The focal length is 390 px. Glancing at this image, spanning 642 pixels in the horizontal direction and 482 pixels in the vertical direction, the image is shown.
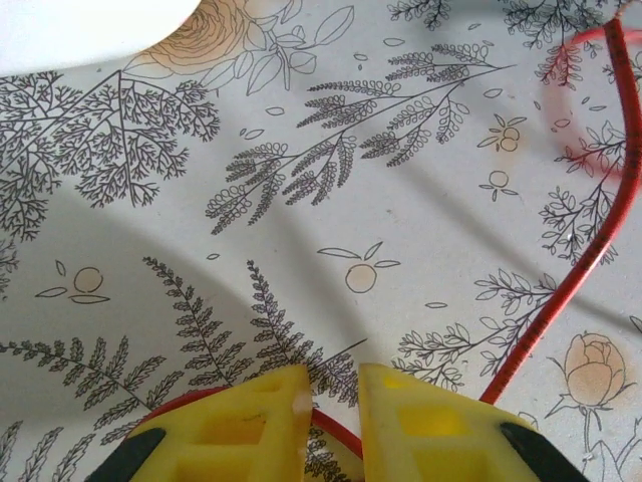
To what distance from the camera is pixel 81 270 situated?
0.343 feet

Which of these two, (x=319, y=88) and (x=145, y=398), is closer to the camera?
(x=145, y=398)

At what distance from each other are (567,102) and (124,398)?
0.156m

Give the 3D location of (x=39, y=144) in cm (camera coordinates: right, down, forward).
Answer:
(-8.5, -2.9, 11.5)

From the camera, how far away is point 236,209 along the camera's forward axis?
0.111 meters

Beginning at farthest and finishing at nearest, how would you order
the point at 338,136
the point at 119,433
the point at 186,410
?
the point at 338,136 > the point at 119,433 > the point at 186,410

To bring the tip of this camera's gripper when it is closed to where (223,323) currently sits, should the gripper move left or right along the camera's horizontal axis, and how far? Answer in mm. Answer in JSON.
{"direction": "left", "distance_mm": 28}

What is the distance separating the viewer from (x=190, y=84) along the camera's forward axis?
0.123 metres

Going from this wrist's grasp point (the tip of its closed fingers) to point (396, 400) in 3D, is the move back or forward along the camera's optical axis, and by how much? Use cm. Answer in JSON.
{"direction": "back", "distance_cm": 2.2}

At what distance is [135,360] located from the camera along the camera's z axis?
0.323ft

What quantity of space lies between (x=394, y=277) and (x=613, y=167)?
3.07 inches

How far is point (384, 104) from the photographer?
123 mm

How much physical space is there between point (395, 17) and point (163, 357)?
0.426ft

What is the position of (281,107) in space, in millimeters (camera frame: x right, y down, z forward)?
(-13, -42, 121)

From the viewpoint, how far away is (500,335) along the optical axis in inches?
4.06

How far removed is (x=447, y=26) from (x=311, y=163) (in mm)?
71

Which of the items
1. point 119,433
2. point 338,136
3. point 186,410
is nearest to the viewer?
point 186,410

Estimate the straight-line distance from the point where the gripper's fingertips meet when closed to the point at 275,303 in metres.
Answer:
0.025

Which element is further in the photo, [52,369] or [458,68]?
[458,68]

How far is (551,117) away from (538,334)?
0.227 ft

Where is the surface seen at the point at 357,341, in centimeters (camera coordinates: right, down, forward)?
(0.9, 2.6, 10.2)

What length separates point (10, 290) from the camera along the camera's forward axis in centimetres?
10.2

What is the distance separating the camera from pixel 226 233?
10.9 centimetres

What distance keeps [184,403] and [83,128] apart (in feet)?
0.283

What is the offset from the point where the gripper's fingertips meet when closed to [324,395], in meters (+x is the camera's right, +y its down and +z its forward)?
(-0.002, 0.004, 0.004)

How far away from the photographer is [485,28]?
13.3cm
